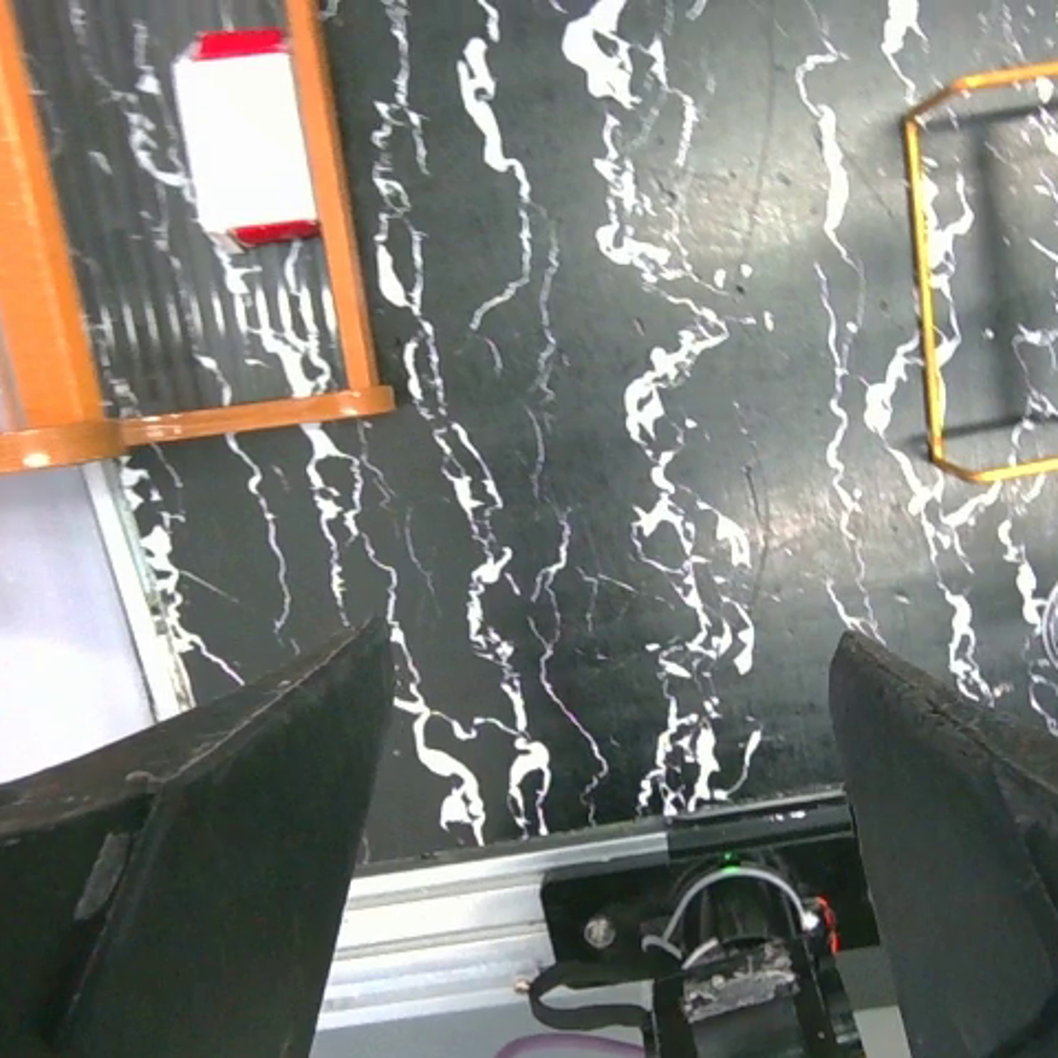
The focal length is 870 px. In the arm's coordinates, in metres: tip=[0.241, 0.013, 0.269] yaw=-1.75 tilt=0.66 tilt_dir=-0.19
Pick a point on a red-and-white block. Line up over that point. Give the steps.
Red-and-white block: pixel (239, 100)
Spot straight below the gripper: (611, 457)
Gap right in the picture ≈ -0.150 m
Gap up in the picture ≈ 0.148 m
Picture right, in the arm's axes = (cos(yaw), sin(yaw)) = (cos(-1.75), sin(-1.75)) = (-0.178, -0.984)
Picture up, in the arm's axes = (-sin(yaw), cos(yaw)) = (0.984, -0.178)
Move = gap right × picture right + gap up × picture up = -0.150 × (-0.178, -0.984) + 0.148 × (0.984, -0.178) = (0.172, 0.121) m
New position = tip + move = (0.241, 0.013) + (0.172, 0.121) = (0.413, 0.134) m
Distance to move = √(0.172² + 0.121²) = 0.210 m
Lined up to begin with (within 0.02 m)? 0.210 ≥ 0.02, so no
